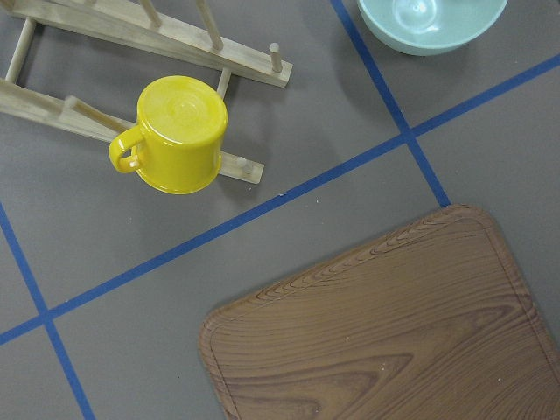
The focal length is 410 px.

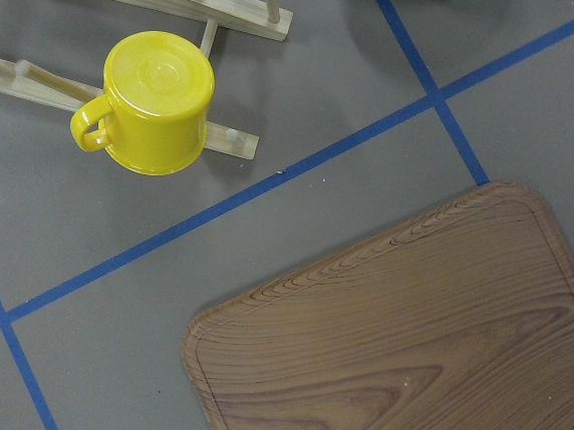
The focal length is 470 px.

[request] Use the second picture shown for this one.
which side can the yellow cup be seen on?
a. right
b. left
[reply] b.
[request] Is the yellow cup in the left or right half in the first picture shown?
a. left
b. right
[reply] a.
